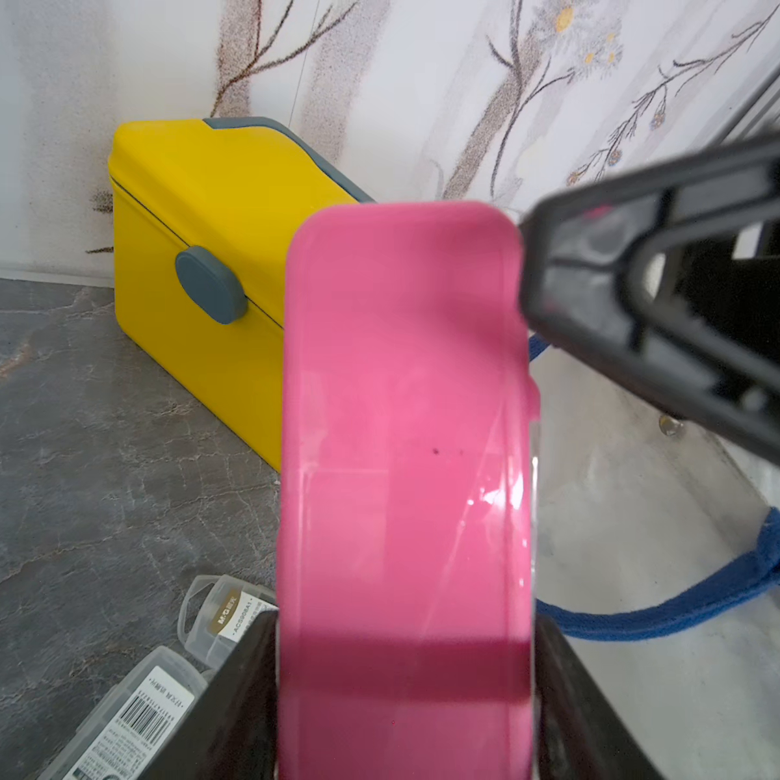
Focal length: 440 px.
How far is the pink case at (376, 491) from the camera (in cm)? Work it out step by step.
Actual size ≈ 4.1 cm
Edges: (282, 490), (531, 493)
Apparent size = sqrt((531 - 282)^2 + (493 - 490)^2) = 249 px
Depth = focal length * actual size / apparent size = 440 * 4.1 / 249 = 7.2 cm
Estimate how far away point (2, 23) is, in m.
0.27
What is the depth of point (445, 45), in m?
0.38
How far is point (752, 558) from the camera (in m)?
0.18
